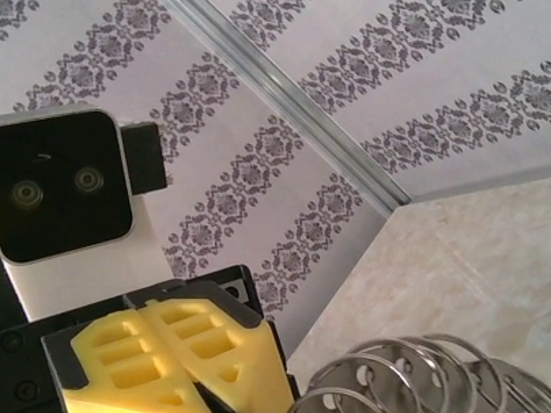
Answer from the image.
[INFO] the spot at 334,242 camera distance: 851 millimeters.
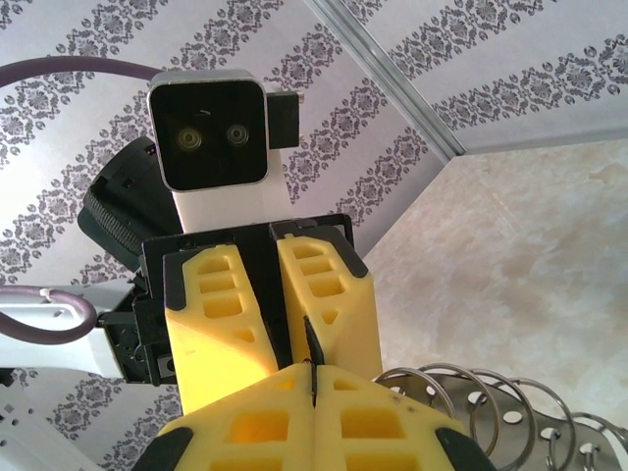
[INFO] the spot at 25,455 camera distance: 368 millimeters.
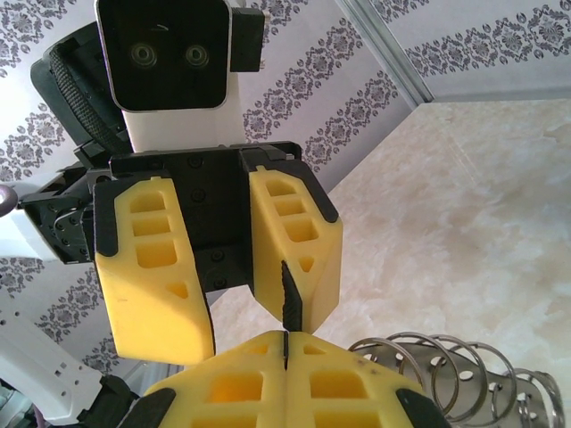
[INFO] the spot at 492,347 camera distance: 284 millimeters.
